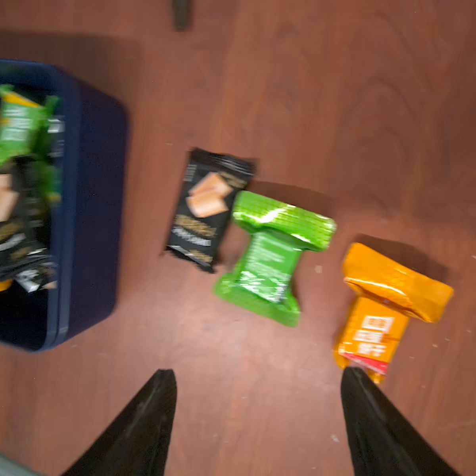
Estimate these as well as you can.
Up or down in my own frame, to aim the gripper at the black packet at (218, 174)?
Up.
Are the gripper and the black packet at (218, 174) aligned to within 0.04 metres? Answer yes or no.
No.
